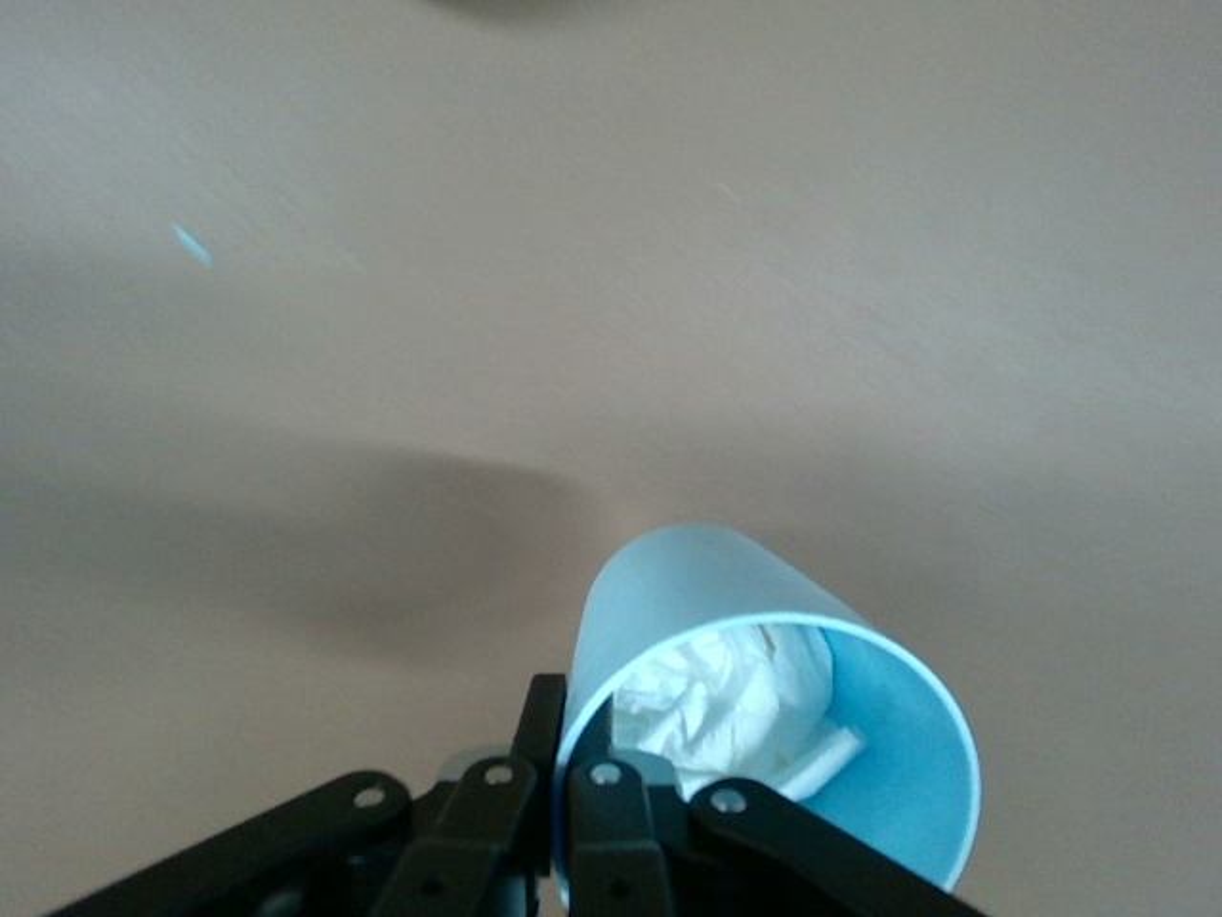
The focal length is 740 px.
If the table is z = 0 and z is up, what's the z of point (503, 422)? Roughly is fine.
about 0 centimeters

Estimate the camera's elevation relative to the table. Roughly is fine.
about 27 centimeters

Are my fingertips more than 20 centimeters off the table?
no

